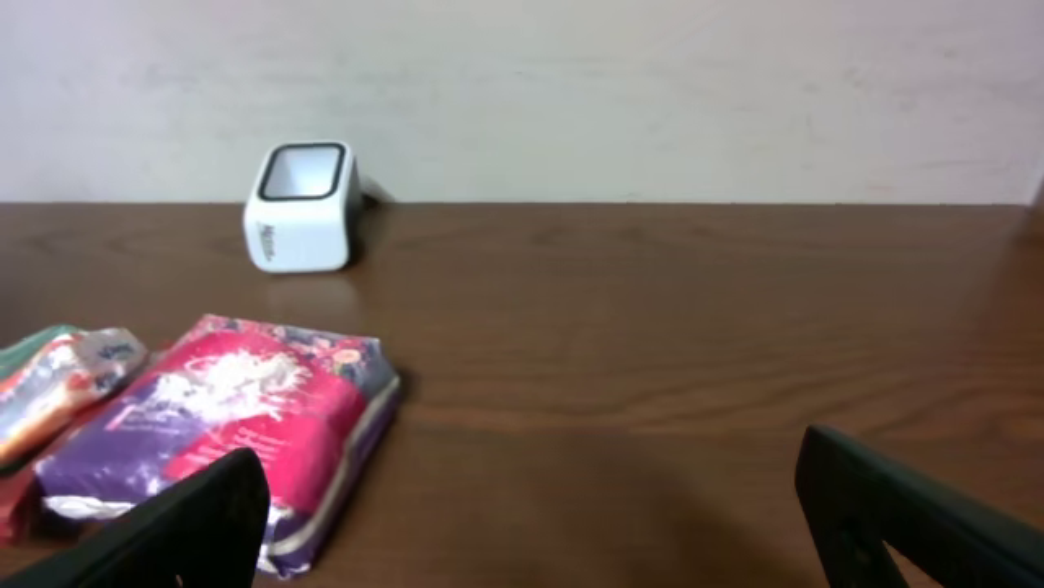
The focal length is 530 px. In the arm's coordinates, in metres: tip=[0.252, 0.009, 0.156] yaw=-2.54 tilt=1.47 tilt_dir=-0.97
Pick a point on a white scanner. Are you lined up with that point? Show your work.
White scanner: pixel (302, 203)
Spot straight below the gripper: below the image
Gap right in the image ~ -0.186 m
Gap up in the image ~ 0.363 m
Image right, in the arm's axes = (cos(yaw), sin(yaw)) = (cos(-2.54), sin(-2.54)) = (-0.824, -0.566)
Image up, in the arm's axes = (-sin(yaw), cos(yaw)) = (0.566, -0.824)
Move = gap right * image right + gap up * image up = -0.186 * (-0.824, -0.566) + 0.363 * (0.566, -0.824) = (0.359, -0.194) m
Target = tip + move = (0.252, 0.009) + (0.359, -0.194) = (0.611, -0.185) m
Distance to move = sqrt(0.359**2 + (-0.194)**2) = 0.408 m
Lined up (within 0.02 m)? 0.408 >= 0.02, so no
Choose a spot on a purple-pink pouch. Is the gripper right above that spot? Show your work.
Purple-pink pouch: pixel (230, 415)
Spot straight below the gripper: below the image
Gap right in the image ~ -0.136 m
Gap up in the image ~ 0.119 m
Image right, in the arm's axes = (cos(yaw), sin(yaw)) = (cos(-2.54), sin(-2.54)) = (-0.824, -0.566)
Image up, in the arm's axes = (-sin(yaw), cos(yaw)) = (0.566, -0.824)
Move = gap right * image right + gap up * image up = -0.136 * (-0.824, -0.566) + 0.119 * (0.566, -0.824) = (0.179, -0.021) m
Target = tip + move = (0.252, 0.009) + (0.179, -0.021) = (0.431, -0.012) m
Distance to move = sqrt(0.179**2 + (-0.021)**2) = 0.180 m
Lined up (within 0.02 m)? 0.180 >= 0.02, so no
